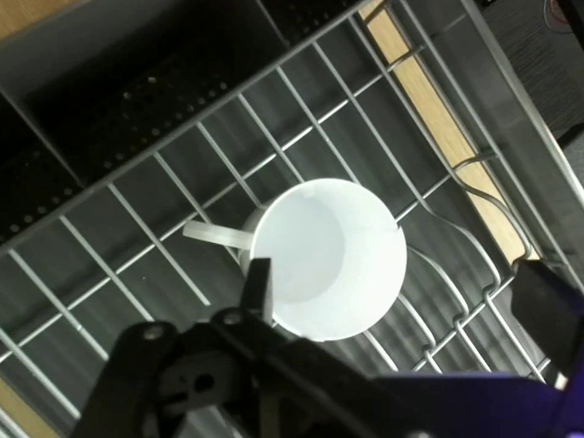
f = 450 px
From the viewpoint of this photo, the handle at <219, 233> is 20.0 centimetres away.
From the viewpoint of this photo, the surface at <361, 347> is 30.8 centimetres away.
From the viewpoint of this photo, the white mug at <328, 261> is 27.3 centimetres away.
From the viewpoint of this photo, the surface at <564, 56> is 136.7 centimetres away.
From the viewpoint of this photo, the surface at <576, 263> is 28.9 centimetres away.
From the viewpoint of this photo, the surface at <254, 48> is 20.7 centimetres away.
